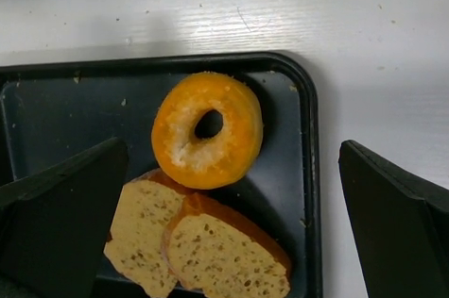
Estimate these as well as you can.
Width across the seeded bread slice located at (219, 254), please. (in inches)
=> 2.8
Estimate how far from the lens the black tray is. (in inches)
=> 14.5
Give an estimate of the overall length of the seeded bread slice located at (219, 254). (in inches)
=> 4.4
